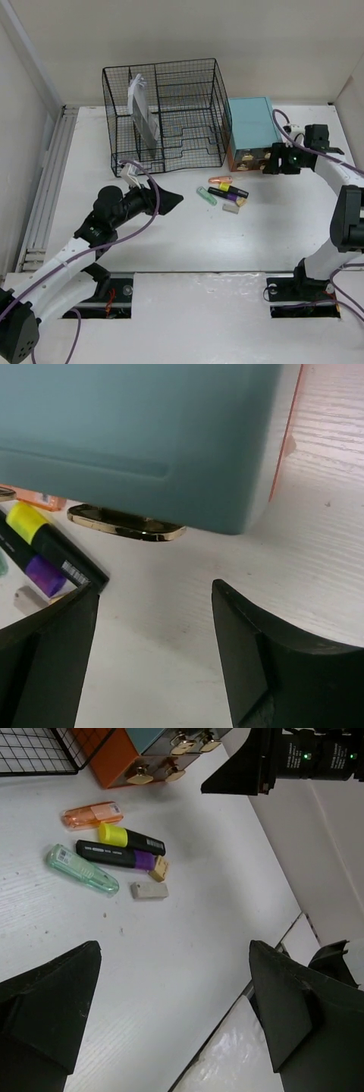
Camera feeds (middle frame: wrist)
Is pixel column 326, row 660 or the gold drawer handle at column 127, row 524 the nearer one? Pixel column 326, row 660
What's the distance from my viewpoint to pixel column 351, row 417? 0.170 m
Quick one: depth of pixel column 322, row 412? 0.174 m
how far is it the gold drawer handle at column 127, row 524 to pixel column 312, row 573 0.145 m
